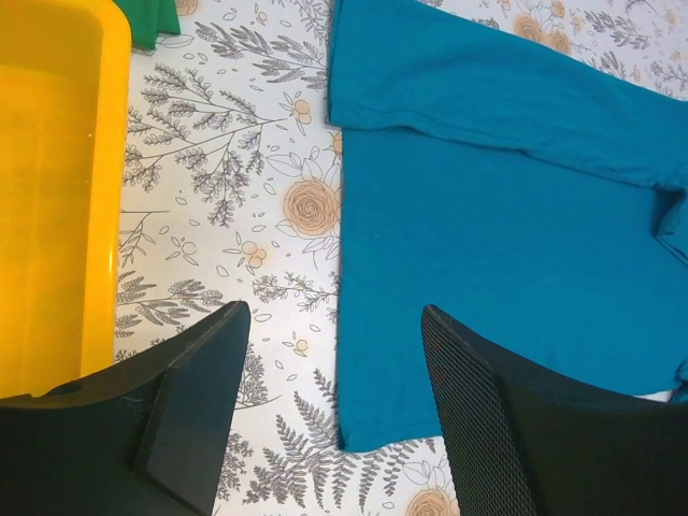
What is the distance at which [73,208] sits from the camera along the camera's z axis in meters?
0.230

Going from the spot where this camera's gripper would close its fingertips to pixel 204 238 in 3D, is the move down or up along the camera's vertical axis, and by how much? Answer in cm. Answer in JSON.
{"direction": "up", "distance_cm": 3.3}

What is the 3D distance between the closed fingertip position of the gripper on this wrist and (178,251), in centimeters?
14.0

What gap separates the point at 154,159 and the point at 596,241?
0.390 m

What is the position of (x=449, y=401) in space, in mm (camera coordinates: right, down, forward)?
(30, 36, 109)

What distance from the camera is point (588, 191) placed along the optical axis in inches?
15.85

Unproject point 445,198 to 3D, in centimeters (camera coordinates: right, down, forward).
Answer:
(8.7, -5.0, 33.4)

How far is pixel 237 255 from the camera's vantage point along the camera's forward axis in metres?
0.266

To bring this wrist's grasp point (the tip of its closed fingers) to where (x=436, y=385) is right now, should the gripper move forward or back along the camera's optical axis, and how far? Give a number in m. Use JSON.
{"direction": "back", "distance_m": 0.025}

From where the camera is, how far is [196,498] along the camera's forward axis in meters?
0.097

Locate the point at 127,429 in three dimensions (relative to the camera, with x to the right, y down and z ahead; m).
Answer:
(-0.033, 0.026, 0.066)

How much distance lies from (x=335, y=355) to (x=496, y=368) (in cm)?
20.6

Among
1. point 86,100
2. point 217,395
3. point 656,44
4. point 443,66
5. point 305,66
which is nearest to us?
point 217,395

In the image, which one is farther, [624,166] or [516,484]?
[624,166]

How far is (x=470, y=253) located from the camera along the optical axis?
0.338 metres

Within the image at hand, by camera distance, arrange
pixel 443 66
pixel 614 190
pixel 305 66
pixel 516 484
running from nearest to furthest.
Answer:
pixel 516 484
pixel 305 66
pixel 443 66
pixel 614 190

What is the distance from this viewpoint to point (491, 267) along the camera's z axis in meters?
0.346

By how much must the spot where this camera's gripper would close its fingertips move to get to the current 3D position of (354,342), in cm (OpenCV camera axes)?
(1.4, 3.7, 14.0)

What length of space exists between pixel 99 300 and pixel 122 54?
11.6 centimetres

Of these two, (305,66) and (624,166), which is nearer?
(305,66)

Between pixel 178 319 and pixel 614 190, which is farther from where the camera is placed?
pixel 614 190

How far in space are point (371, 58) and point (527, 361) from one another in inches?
11.08

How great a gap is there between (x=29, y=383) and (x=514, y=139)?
38.4 cm

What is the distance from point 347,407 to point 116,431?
23.4 centimetres

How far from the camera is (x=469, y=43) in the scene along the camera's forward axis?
1.153ft

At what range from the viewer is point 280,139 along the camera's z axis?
0.934 ft

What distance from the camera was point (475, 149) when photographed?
350mm
